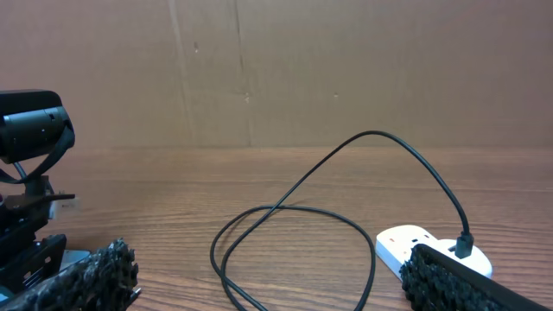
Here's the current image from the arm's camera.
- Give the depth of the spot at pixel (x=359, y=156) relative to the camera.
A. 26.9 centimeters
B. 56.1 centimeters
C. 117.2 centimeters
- B
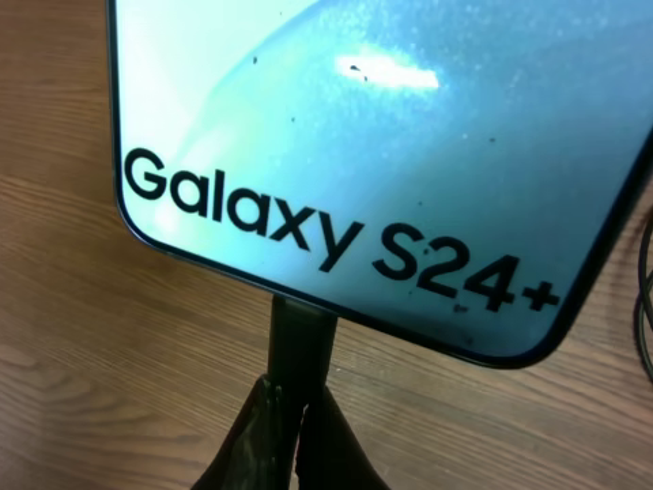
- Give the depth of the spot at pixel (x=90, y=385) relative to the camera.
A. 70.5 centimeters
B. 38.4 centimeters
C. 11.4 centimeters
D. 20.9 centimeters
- B
